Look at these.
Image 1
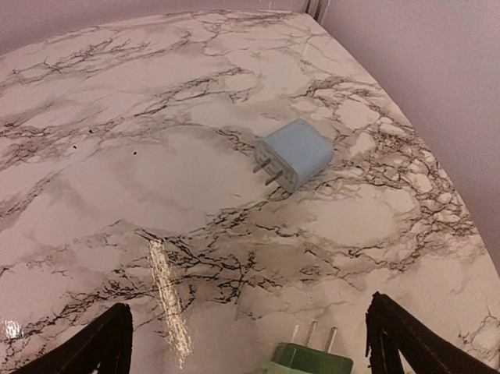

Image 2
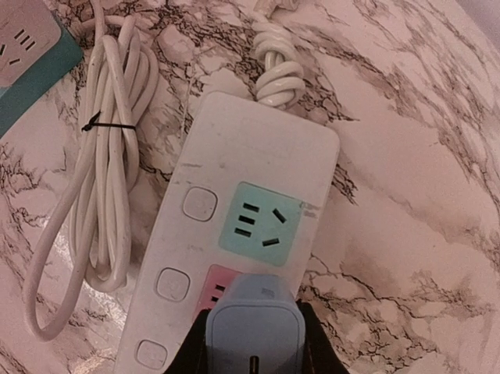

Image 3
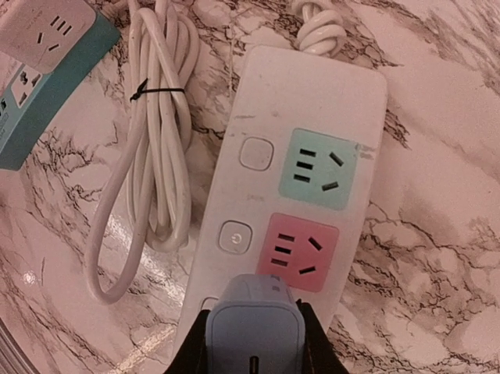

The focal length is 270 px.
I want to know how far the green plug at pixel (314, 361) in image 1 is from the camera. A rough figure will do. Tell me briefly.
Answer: Depth: 11 centimeters.
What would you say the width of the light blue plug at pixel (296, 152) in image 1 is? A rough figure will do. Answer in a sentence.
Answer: I'd say 5 centimeters.
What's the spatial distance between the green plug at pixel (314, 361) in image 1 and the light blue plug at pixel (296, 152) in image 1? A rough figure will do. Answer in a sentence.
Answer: It's about 13 centimeters.
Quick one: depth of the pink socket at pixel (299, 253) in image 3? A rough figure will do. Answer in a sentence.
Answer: Its depth is about 12 centimeters.
